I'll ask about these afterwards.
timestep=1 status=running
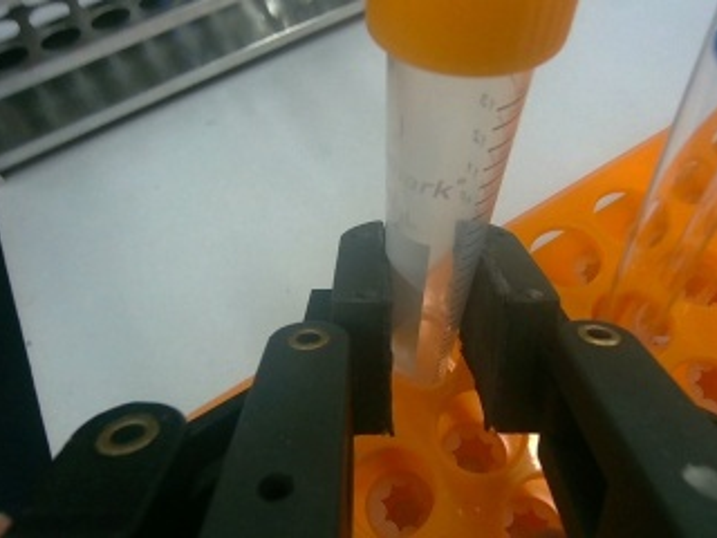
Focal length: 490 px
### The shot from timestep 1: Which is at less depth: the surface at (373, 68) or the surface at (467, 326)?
the surface at (467, 326)

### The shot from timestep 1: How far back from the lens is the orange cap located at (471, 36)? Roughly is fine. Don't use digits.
five centimetres

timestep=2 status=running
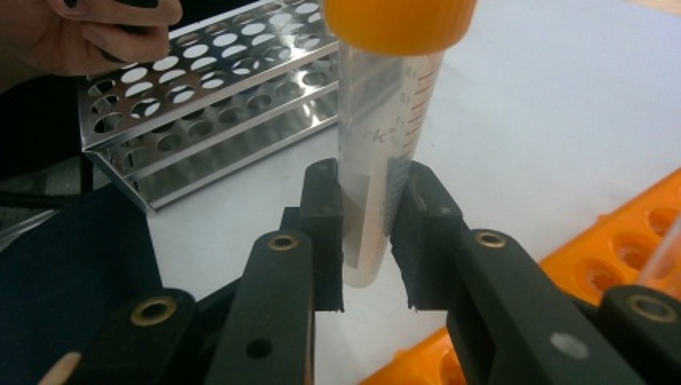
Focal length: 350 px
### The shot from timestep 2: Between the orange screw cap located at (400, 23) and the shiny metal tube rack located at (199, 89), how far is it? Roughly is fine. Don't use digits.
twenty-one centimetres

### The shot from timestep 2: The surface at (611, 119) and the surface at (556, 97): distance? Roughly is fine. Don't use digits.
four centimetres

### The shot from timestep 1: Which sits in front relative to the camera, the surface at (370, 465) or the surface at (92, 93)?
the surface at (370, 465)

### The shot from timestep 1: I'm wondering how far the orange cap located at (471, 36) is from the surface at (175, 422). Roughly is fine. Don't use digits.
six centimetres

